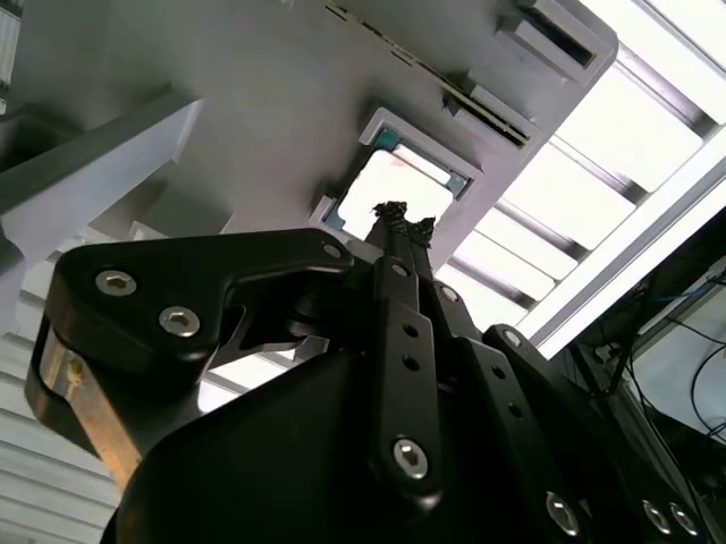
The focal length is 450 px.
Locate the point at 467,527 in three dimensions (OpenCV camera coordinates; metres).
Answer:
(0.015, 0.037, 0.064)

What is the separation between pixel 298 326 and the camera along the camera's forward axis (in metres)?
0.110

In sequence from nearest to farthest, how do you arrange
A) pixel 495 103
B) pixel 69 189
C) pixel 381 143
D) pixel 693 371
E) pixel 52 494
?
pixel 69 189 < pixel 495 103 < pixel 381 143 < pixel 52 494 < pixel 693 371

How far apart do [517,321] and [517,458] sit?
0.209 meters

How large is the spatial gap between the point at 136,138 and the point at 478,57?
137 mm

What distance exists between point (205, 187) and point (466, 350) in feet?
0.553

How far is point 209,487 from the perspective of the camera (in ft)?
0.180

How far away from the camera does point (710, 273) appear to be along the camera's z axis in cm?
92.4

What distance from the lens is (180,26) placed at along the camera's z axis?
18.5 cm

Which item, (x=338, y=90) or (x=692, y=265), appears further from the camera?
(x=692, y=265)

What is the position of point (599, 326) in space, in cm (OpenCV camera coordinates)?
(66.1, 15.8, 123.9)

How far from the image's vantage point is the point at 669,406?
4.295 ft

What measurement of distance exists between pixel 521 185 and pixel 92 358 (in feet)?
0.664

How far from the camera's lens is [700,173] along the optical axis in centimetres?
21.8

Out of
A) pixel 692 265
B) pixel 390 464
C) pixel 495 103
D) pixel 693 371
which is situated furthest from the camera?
pixel 693 371

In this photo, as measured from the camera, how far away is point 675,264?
1.125 metres

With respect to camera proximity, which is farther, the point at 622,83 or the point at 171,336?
the point at 622,83

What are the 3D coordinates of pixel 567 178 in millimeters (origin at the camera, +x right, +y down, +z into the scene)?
(102, -45, 221)

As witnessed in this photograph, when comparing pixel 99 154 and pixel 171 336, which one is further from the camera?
pixel 99 154

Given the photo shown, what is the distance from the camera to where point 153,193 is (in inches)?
8.83

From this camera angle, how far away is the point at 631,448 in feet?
0.308

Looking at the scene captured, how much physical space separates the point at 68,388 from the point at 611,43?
0.704ft

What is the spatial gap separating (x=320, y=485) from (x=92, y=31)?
0.689ft
